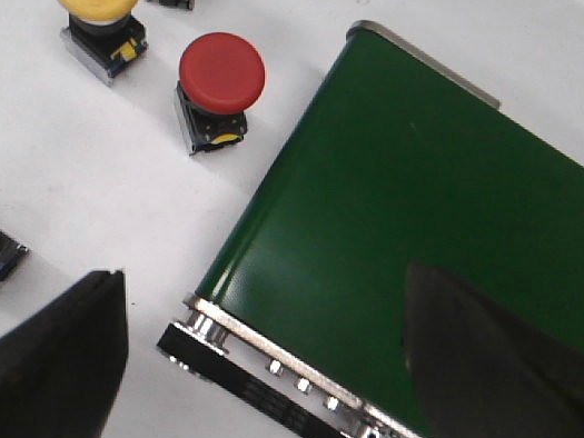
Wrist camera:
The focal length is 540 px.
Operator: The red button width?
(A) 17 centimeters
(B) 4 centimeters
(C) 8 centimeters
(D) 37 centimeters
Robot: (B)
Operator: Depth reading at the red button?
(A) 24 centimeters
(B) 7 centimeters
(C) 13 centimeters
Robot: (A)
